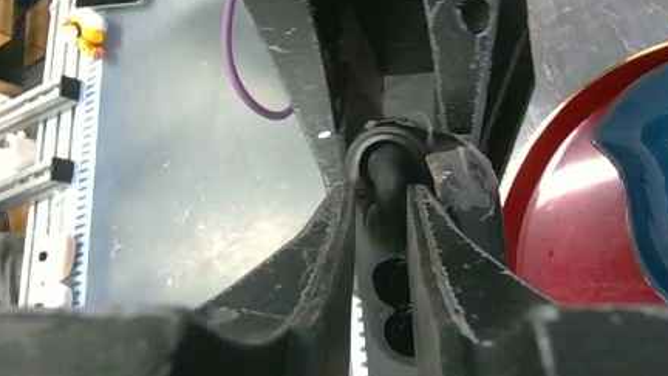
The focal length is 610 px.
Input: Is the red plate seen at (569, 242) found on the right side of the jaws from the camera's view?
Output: Yep
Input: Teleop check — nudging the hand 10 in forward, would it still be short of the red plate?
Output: Nope
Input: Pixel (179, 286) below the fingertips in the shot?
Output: Yep
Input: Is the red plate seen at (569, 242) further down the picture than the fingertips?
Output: Yep
